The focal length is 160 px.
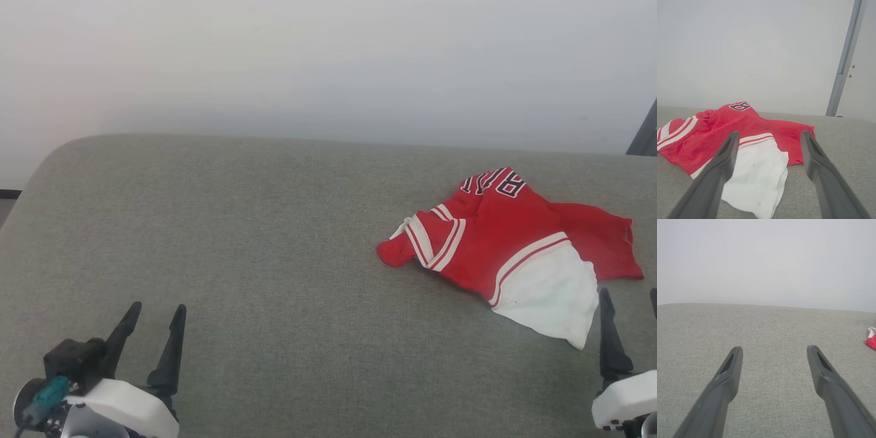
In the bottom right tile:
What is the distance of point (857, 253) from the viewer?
0.574 m

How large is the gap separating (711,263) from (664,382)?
0.446 metres

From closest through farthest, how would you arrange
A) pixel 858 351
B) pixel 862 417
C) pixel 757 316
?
1. pixel 862 417
2. pixel 858 351
3. pixel 757 316

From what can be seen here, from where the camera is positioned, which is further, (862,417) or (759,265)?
(759,265)

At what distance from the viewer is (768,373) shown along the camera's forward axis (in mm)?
263

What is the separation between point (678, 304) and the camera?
1.641ft

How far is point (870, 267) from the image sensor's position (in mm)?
604

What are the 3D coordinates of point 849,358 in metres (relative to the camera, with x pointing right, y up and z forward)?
(0.153, -0.056, 0.294)

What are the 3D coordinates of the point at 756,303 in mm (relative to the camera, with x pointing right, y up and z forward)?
(-39, 101, 664)

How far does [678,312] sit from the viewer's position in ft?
1.436

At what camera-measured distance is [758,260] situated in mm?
574

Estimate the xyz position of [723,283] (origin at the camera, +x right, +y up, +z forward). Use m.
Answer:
(-0.160, 0.165, 0.614)

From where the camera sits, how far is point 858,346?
326mm

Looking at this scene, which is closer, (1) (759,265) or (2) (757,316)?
(2) (757,316)

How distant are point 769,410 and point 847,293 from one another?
608 millimetres

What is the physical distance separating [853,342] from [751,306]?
0.959 feet

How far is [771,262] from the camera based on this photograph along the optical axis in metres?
0.580

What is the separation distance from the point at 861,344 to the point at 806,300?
371mm

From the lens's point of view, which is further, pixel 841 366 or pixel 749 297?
pixel 749 297

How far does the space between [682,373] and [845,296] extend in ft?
2.121

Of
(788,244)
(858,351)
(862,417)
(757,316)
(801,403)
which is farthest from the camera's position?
(788,244)

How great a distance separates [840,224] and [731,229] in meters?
0.355

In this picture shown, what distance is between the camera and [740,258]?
0.566m
